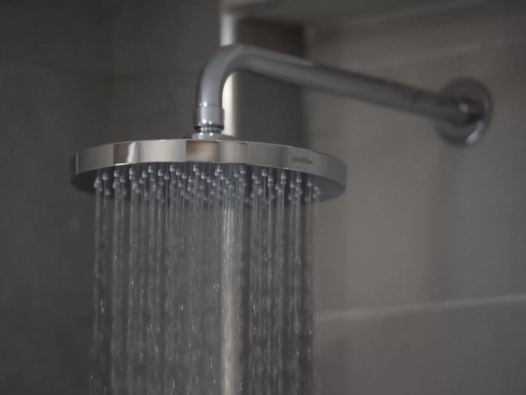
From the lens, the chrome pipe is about 985 millimeters away.
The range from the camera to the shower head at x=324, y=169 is 881 millimeters.
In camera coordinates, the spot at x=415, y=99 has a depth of 1053 millimeters.
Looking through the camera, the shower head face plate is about 839 millimeters away.
